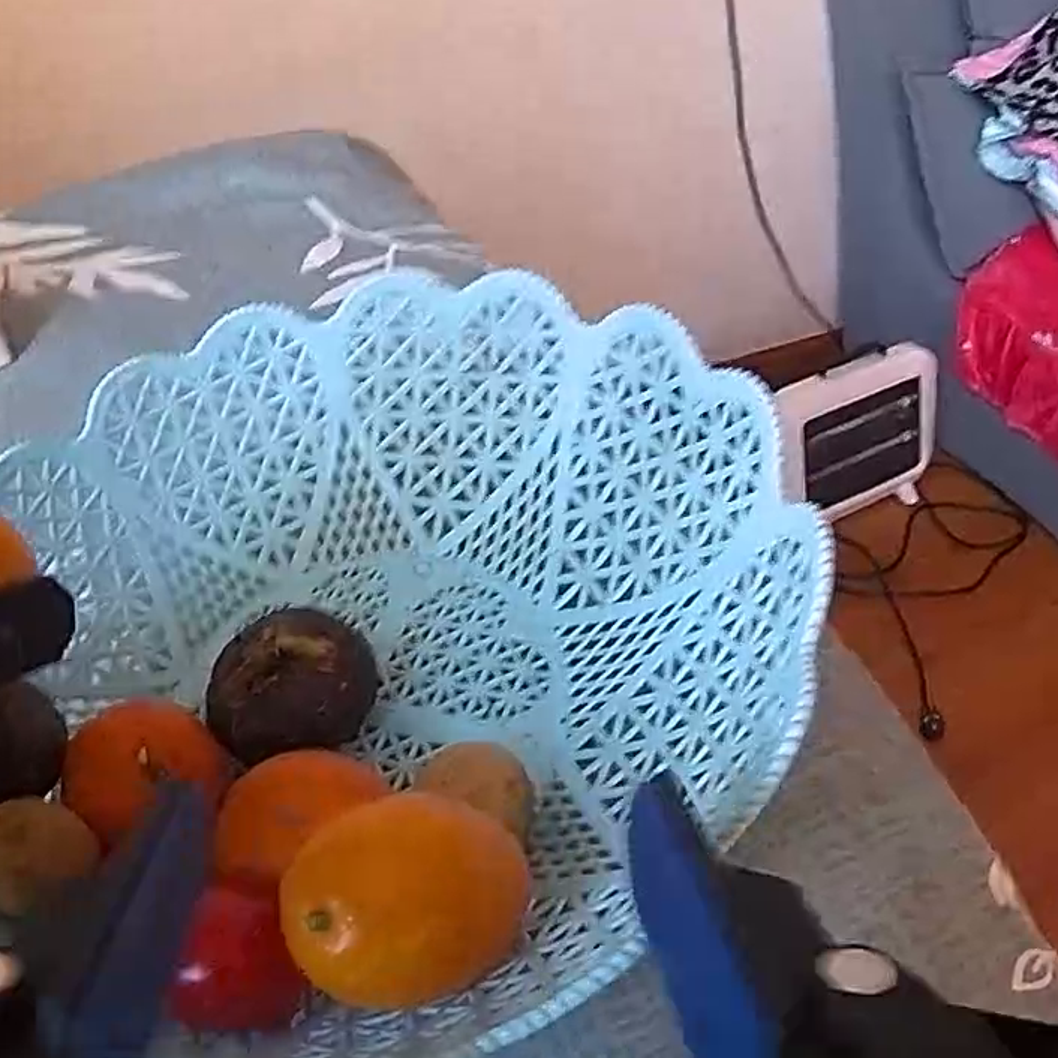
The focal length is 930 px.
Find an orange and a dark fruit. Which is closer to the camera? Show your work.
Orange: pixel (406, 896), depth ≈ 13.1 cm
Dark fruit: pixel (298, 673), depth ≈ 20.2 cm
Depths: 13.1 < 20.2
Closer: orange
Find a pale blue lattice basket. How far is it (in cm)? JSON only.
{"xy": [540, 505], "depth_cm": 24.0}
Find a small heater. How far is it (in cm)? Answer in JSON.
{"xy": [856, 430], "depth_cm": 122.5}
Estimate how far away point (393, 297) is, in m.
0.255
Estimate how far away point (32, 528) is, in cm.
24.4
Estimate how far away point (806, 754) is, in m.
0.187
